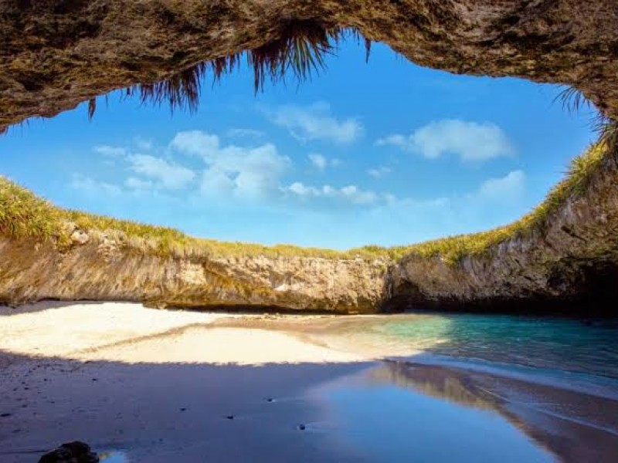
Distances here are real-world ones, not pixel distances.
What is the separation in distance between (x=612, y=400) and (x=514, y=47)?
137 inches

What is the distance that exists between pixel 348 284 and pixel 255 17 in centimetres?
1363

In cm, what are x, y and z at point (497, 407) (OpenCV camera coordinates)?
(175, 163, 360)

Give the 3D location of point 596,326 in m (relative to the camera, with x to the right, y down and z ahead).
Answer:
(7.00, 2.30, 9.42)

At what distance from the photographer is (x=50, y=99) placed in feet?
10.3

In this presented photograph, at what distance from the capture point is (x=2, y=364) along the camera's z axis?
16.8 ft

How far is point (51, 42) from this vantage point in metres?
2.45

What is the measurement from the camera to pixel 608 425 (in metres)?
3.09

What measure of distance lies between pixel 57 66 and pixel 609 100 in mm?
4546

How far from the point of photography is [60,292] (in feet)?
32.2

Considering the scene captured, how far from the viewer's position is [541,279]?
10.9m

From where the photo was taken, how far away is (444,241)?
47.9ft

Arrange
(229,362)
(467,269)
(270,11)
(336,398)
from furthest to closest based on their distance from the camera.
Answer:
1. (467,269)
2. (229,362)
3. (336,398)
4. (270,11)

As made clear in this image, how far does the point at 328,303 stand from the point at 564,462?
43.2 feet

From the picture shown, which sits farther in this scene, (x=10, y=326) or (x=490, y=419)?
(x=10, y=326)

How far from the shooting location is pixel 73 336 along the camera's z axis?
7621 mm

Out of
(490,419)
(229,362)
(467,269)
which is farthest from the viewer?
(467,269)

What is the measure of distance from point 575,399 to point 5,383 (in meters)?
5.92

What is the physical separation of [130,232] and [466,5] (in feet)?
37.3

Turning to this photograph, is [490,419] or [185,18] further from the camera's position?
[490,419]

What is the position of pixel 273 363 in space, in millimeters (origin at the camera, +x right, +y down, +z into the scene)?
(-519, 1916, 5602)

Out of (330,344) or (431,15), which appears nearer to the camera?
(431,15)

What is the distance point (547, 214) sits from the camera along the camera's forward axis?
9070 millimetres
